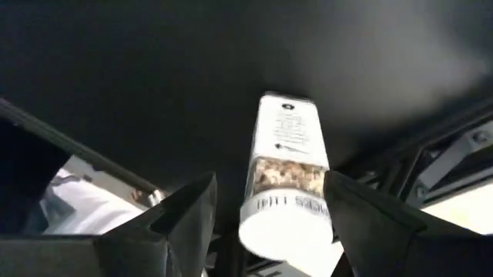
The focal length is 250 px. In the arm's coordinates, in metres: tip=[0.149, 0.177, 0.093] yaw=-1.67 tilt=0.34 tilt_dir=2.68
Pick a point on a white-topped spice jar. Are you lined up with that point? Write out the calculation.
White-topped spice jar: at (283, 178)
Spot straight below the gripper: (280, 81)
Gap right in the picture ~ 0.005 m
Gap up in the picture ~ -0.016 m
Picture right, in the arm's axes = (cos(yaw), sin(yaw)) = (cos(-1.67), sin(-1.67)) = (-0.099, -0.995)
Picture up, in the arm's axes = (-sin(yaw), cos(yaw)) = (0.995, -0.099)
Move = gap right * picture right + gap up * picture up = 0.005 * (-0.099, -0.995) + (-0.016) * (0.995, -0.099) = (-0.016, -0.003) m
Target = tip + move = (0.149, 0.177) + (-0.016, -0.003) = (0.133, 0.174) m
Length of the move = sqrt((-0.016)**2 + (-0.003)**2) = 0.016 m
Lined up (within 0.02 m)? 0.016 < 0.02, so yes
